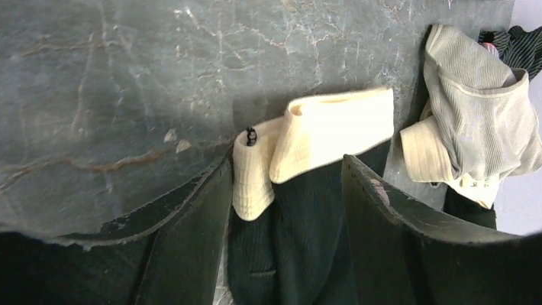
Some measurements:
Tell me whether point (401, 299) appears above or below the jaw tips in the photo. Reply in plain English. Point (401, 299) appears below the jaw tips in the photo.
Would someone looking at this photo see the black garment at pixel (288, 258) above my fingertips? No.
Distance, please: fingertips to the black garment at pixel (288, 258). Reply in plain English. The distance from the fingertips to the black garment at pixel (288, 258) is 6.7 cm.
